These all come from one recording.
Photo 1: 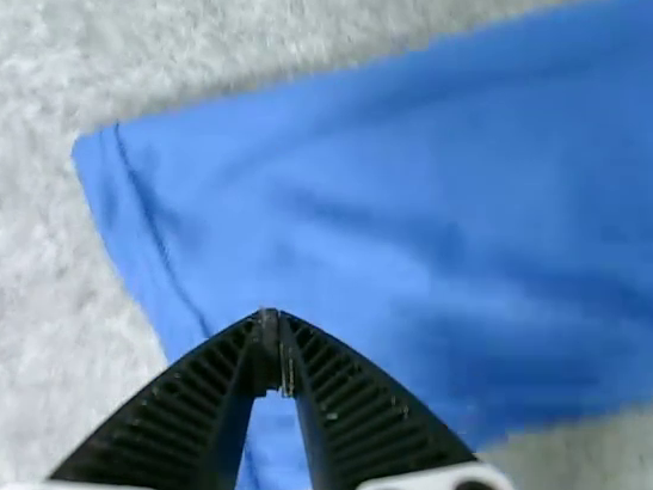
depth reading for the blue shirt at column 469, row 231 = 20.0 cm
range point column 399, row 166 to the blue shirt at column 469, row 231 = 3.5 cm
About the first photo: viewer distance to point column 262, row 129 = 18.9 cm
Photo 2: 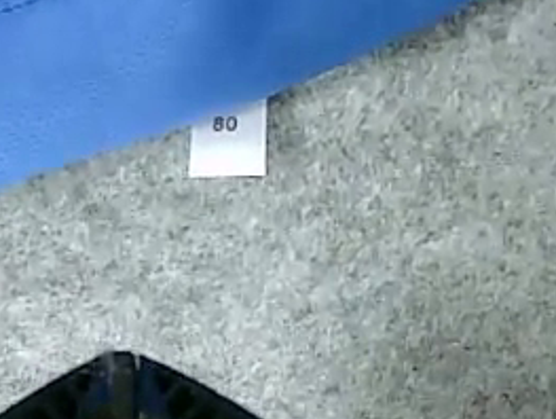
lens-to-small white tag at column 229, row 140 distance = 18.0 cm
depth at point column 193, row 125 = 17.8 cm
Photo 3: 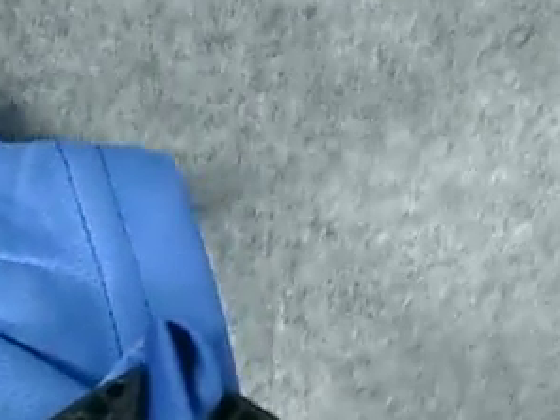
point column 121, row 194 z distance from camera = 13.9 cm
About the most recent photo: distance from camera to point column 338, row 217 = 19.7 cm
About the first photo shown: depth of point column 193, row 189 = 19.3 cm
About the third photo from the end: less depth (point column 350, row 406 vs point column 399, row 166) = point column 350, row 406
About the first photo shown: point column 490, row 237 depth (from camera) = 20.1 cm
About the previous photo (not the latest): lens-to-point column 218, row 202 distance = 18.5 cm
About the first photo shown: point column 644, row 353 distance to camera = 21.2 cm
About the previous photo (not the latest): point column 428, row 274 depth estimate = 19.4 cm
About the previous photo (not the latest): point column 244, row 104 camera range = 17.7 cm
